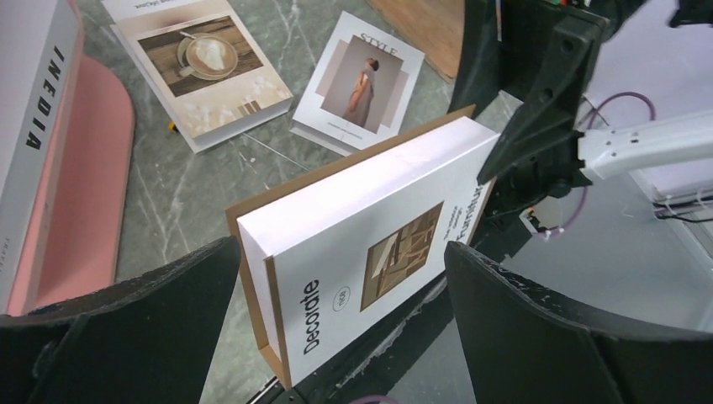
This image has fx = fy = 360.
(1) i need to know: does the coffee-photo book at [221, 90] go farther from the camera or closer to the camera when it's moved to the plain white book at [335, 220]?
Solution: Closer.
(2) Is the gripper aligned with the plain white book to within 0.01 metres? Reply YES or NO.
Solution: NO.
(3) In this photo, would you say the coffee-photo book at [221, 90] is down or up from the plain white book at [335, 220]?
Solution: Up.
(4) Would the gripper be described as being to the right of the coffee-photo book at [221, 90]? Reply YES or NO.
Solution: YES.
